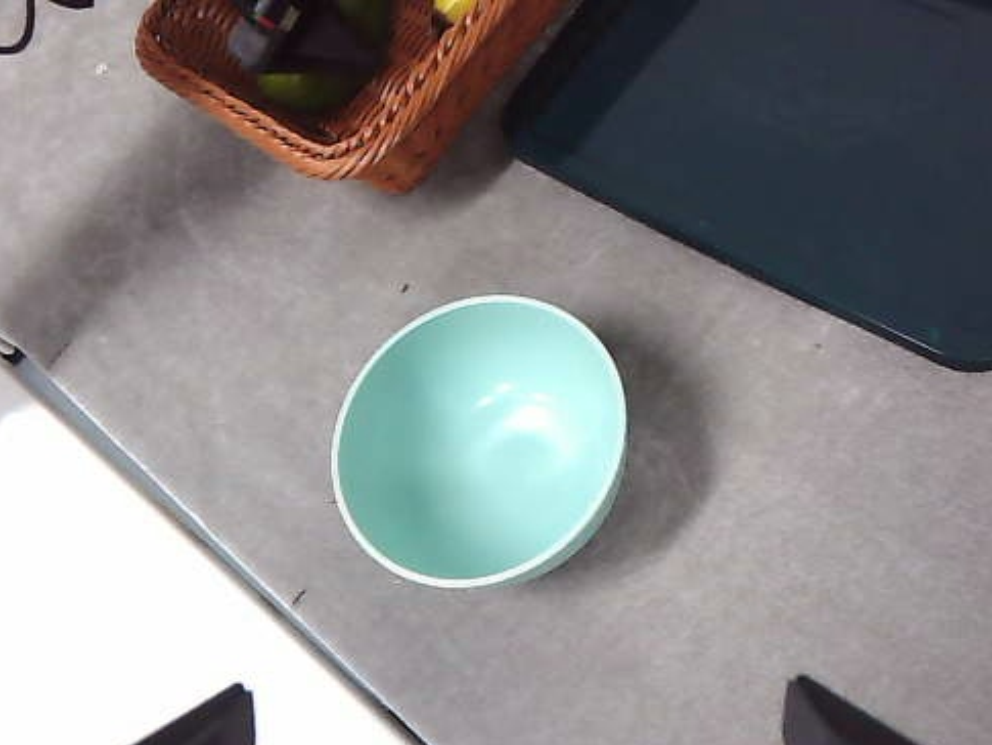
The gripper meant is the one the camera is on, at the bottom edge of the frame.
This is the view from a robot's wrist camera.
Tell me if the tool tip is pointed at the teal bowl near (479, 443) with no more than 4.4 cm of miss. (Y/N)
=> N.
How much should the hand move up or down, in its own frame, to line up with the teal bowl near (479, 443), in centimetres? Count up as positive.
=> -5.5
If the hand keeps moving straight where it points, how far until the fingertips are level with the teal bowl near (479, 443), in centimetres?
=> 27.9
